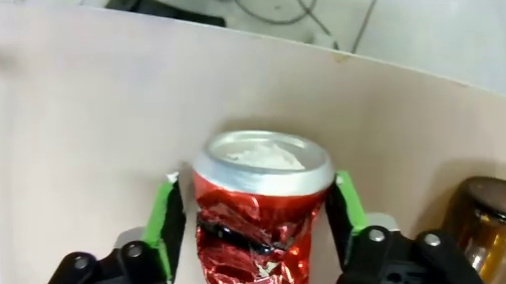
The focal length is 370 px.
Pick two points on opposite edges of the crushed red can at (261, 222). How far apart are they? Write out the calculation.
Physical span ≈ 4.0 cm
Edge pixels: (198, 222), (311, 222)
Span in pixels = 311 − 198 = 113 px
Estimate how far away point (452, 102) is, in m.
0.132
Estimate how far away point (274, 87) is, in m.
0.144
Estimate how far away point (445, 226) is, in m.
0.128
